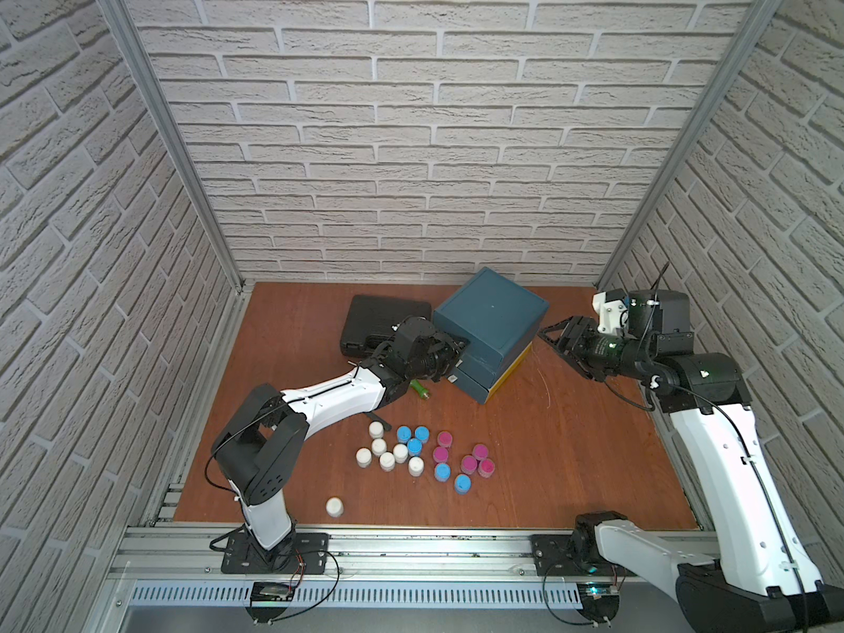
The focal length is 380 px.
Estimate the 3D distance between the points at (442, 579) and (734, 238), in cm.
89.2
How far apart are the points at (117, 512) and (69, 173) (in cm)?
63.2
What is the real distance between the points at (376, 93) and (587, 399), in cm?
89.0
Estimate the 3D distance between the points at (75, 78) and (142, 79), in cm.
18.4
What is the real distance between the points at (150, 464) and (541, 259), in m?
1.178
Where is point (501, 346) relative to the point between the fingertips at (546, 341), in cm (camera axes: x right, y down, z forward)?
-5.2, 1.6, 11.1
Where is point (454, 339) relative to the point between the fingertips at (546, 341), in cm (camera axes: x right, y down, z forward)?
-14.7, 0.4, 13.2
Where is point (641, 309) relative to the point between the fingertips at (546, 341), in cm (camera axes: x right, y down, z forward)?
5.4, -5.3, -18.6
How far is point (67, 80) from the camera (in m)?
0.616
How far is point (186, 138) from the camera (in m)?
0.913
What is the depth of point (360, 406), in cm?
60.6
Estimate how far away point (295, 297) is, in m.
1.198
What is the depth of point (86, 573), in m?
0.683
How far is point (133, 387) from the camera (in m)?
0.781
